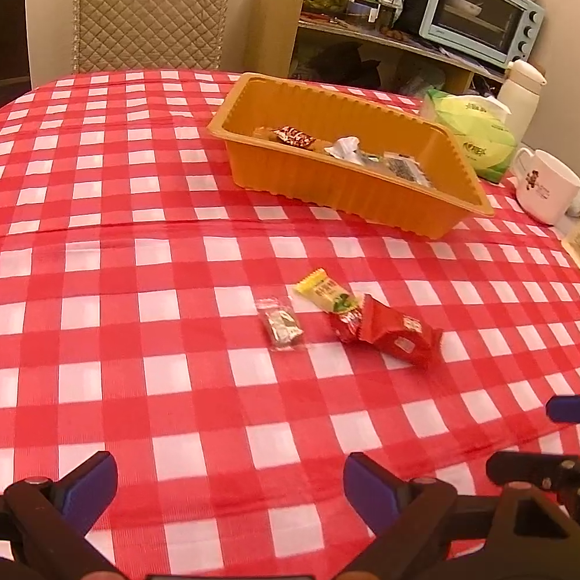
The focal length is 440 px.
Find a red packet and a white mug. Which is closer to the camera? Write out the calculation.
Red packet: pixel (399, 334), depth ~ 28.5 cm
White mug: pixel (548, 184), depth ~ 43.3 cm
Compare the depths: 28.5 < 43.3
Answer: red packet
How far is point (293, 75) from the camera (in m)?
1.186
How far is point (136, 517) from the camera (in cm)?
21.2
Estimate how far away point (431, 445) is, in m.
0.259
